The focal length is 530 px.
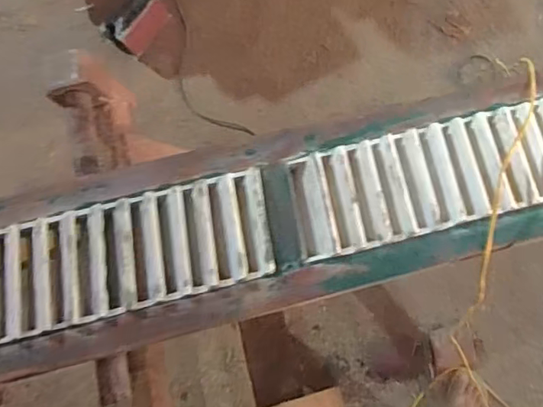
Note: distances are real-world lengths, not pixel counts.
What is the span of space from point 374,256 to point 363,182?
12.0 cm

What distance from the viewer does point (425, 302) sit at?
4.753 feet

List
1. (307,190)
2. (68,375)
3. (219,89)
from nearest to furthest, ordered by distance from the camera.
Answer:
(307,190) → (68,375) → (219,89)

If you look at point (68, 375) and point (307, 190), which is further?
point (68, 375)

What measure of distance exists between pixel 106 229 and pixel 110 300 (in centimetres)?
10.7

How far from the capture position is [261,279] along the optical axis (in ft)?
2.748

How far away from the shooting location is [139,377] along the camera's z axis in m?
0.958

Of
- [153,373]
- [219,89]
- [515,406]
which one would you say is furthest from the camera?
[219,89]

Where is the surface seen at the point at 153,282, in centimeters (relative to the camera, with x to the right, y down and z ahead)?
(-16.4, 11.7, 87.9)

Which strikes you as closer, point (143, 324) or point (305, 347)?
point (143, 324)

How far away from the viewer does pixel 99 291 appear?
2.927 feet

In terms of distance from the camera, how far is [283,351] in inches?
59.55

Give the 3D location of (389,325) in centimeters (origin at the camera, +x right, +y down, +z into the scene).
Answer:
(33.6, 34.4, 147.7)

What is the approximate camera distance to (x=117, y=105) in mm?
1116

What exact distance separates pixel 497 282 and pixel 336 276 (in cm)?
81.6

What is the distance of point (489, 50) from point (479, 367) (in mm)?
1006

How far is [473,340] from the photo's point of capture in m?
1.419

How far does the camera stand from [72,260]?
916mm

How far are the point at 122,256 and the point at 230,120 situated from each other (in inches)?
37.00

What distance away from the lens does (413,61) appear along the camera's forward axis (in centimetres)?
165.8

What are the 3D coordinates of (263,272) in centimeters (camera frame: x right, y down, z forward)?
(-0.5, 10.4, 83.6)

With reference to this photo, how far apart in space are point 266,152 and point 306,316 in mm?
745

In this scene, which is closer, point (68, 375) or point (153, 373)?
point (153, 373)
